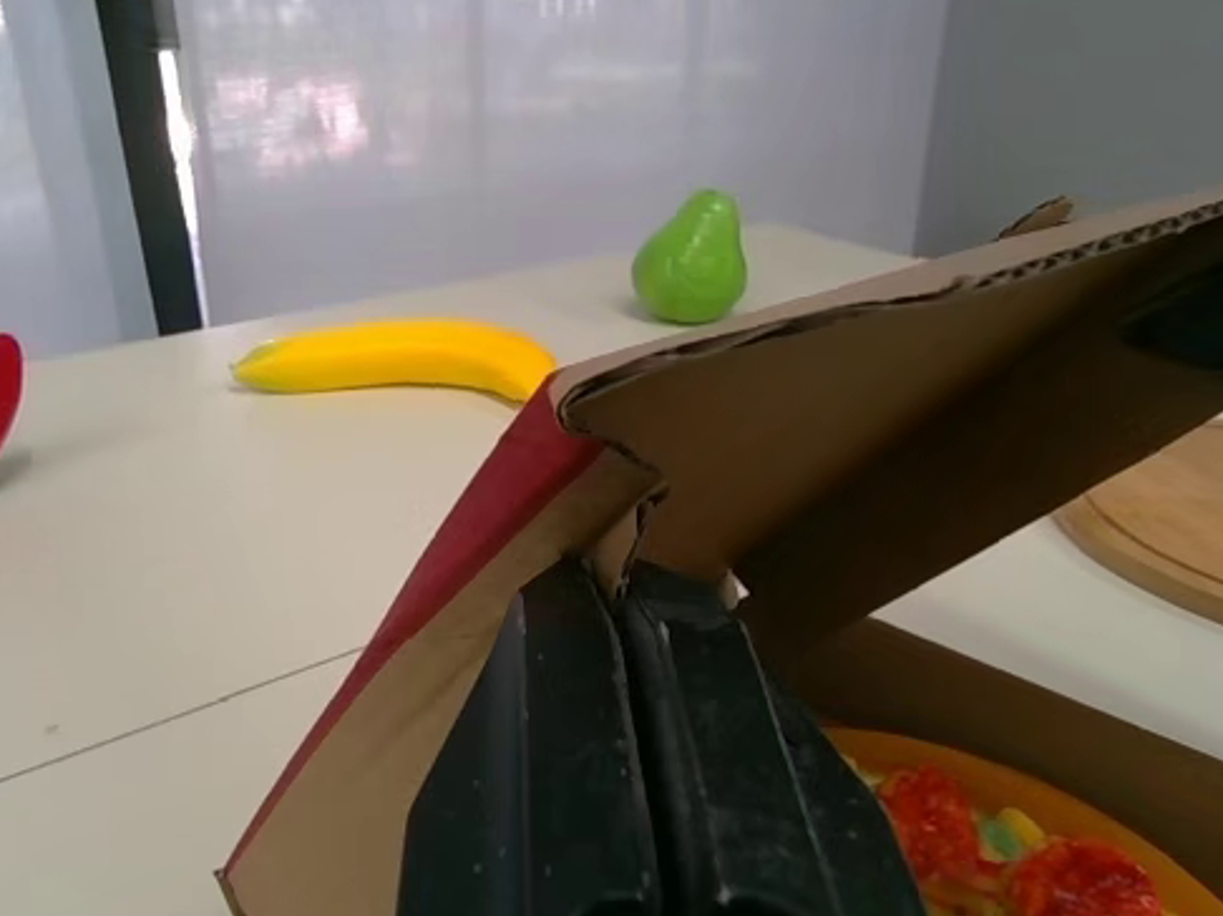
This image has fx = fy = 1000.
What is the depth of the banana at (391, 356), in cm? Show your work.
Real span ≈ 17.2 cm
Edges: (253, 351), (555, 363)
Apparent span = √((555 - 253)² + (363 - 351)²) = 302 px
Depth = focal length · real span / apparent span = 1000 · 17.2 / 302 = 57.0 cm
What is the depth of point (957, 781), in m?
0.25
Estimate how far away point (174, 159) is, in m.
0.79
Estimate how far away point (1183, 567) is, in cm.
38.3
